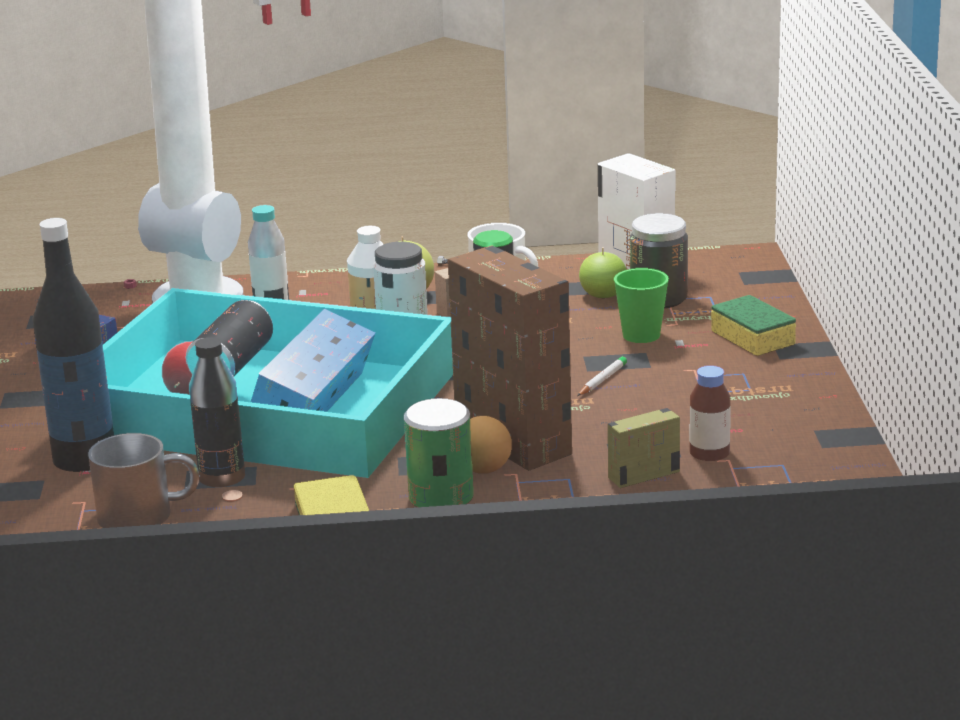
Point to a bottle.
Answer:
(267,256)

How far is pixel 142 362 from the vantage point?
265.0 centimetres

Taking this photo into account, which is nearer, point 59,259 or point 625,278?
point 59,259

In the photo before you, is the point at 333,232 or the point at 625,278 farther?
the point at 333,232

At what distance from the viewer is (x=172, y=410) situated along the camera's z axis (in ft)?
7.975

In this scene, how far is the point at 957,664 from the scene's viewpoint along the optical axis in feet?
6.597

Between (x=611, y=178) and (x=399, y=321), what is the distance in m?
0.429

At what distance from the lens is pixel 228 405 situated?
233.4cm

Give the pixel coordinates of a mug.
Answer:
(134,480)

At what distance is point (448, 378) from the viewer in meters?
2.607

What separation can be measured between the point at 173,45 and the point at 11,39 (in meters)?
3.063

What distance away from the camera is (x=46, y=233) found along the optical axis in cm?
231.6

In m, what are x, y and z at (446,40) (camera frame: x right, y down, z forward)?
(-0.110, -1.047, 6.690)

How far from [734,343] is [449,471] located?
0.565 metres

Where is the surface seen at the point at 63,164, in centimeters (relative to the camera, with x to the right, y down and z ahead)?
(-116.5, -54.7, 571.0)

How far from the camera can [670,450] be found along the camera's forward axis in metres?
2.342

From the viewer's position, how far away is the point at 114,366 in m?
2.581

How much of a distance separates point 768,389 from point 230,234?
0.763 m

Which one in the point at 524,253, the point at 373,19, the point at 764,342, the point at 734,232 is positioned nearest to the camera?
the point at 764,342
